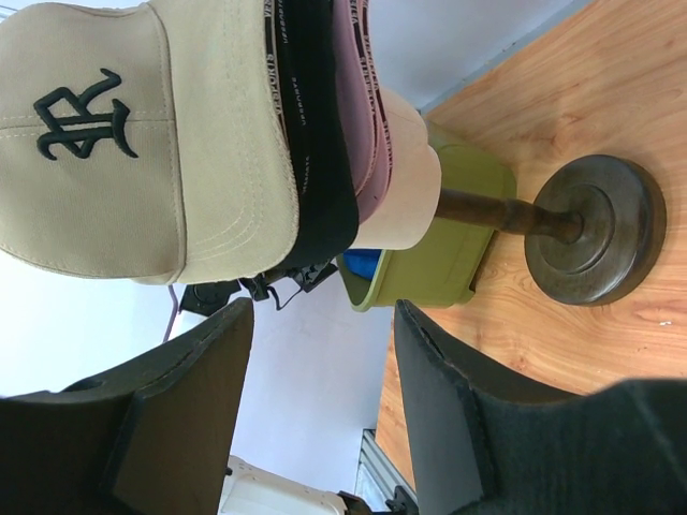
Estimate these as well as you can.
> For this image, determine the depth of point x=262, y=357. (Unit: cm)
Around 89.3 cm.
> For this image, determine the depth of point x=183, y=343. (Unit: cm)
Around 10.1 cm.
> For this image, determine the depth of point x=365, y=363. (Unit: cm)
Around 95.6 cm.
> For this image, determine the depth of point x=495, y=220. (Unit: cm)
Around 39.3 cm.
